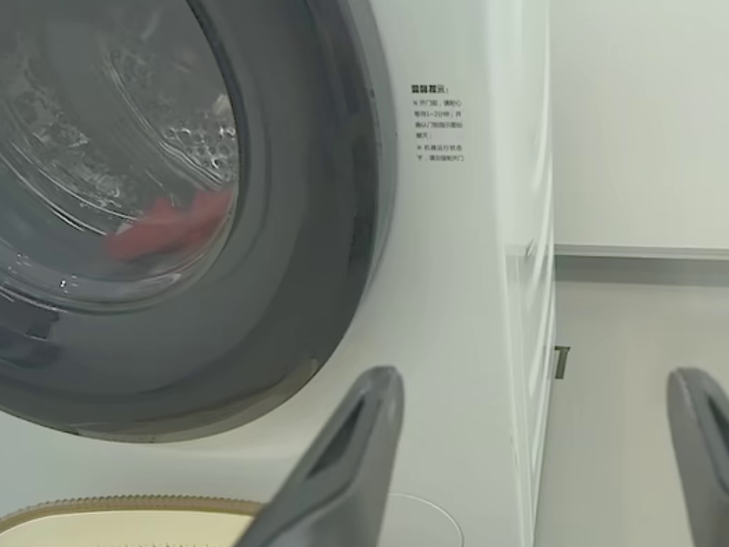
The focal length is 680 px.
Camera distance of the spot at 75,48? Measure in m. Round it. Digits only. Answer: 0.50
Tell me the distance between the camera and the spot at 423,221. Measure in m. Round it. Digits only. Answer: 0.42
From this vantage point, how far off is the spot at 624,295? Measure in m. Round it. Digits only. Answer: 1.01
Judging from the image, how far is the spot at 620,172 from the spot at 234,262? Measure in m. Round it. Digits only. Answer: 0.67
